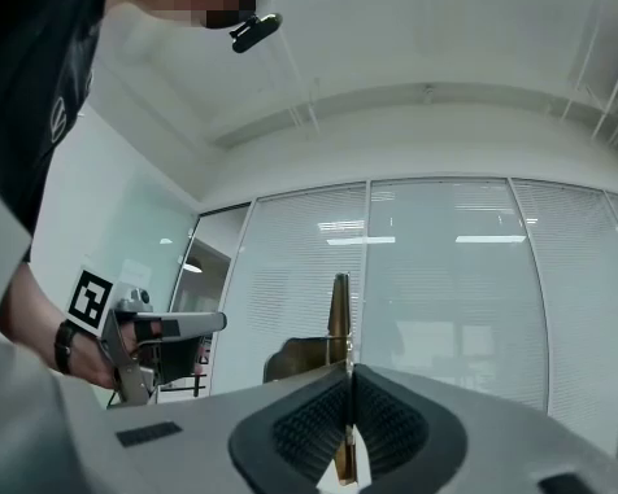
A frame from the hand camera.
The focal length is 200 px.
Query: What's the z-distance of the surface at (495,183) from the camera, in m?
Result: 1.03
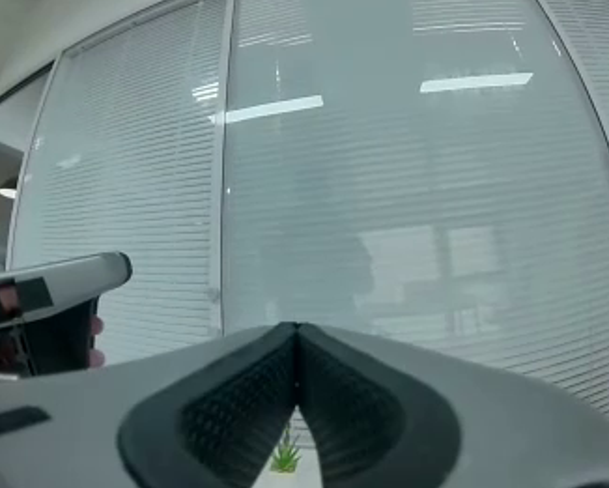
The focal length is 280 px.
Query: What's the z-distance of the surface at (449,14) from the camera, in m?
Result: 0.64
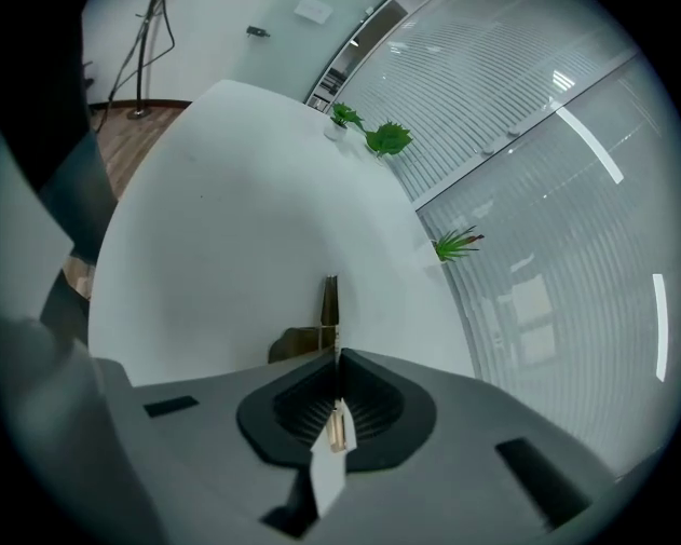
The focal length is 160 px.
Query: What's the z-distance of the surface at (411,189) from the camera, in m?
Result: 0.49
